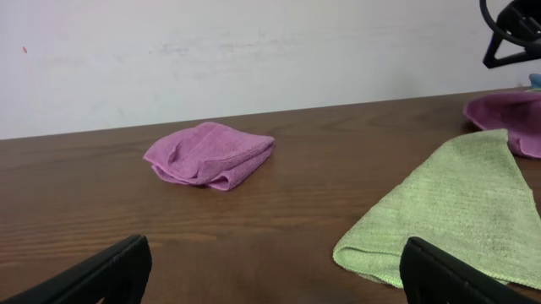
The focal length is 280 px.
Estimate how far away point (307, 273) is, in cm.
27.7
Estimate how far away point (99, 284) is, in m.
0.069
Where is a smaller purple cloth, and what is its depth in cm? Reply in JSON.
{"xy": [184, 160], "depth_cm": 43.3}
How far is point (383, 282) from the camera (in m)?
0.263
